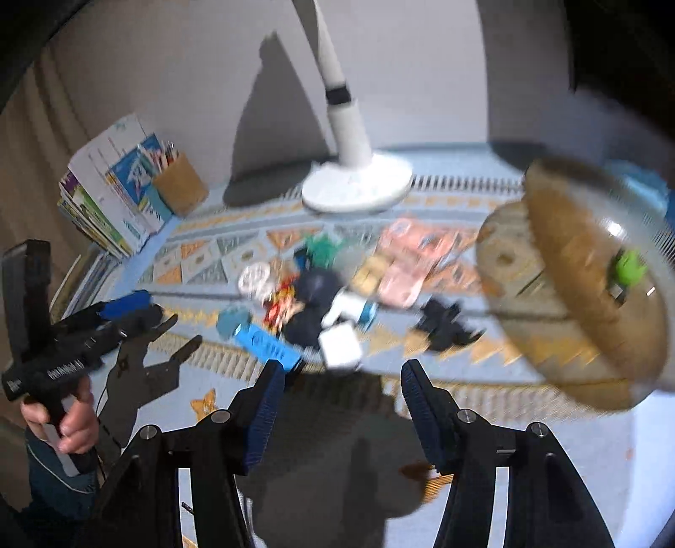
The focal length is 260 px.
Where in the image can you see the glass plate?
[561,261]

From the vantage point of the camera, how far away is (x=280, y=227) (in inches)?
13.16

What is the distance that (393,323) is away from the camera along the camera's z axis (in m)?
0.209

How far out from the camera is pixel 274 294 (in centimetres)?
23.0

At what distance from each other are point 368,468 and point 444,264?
185mm

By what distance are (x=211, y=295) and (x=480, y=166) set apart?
417 millimetres

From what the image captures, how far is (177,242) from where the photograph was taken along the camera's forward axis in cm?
41.7

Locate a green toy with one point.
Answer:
(629, 270)

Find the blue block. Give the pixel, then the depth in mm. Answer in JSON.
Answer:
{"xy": [268, 348], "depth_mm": 211}

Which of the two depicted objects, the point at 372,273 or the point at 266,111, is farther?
the point at 266,111

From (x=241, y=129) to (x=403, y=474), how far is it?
55.7cm

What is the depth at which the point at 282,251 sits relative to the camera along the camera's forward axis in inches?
11.92

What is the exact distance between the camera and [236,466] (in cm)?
6.2

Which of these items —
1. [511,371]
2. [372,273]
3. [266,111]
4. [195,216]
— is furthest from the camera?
[195,216]

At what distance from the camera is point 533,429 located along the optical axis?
6.1cm

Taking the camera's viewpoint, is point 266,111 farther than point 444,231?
Yes

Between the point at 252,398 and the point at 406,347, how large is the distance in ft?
0.444

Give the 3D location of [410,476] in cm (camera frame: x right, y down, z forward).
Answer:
(4.6, 11.7, 13.7)

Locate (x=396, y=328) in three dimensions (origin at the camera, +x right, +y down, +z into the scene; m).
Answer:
(0.046, 0.025, 0.206)

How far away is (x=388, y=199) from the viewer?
0.292m
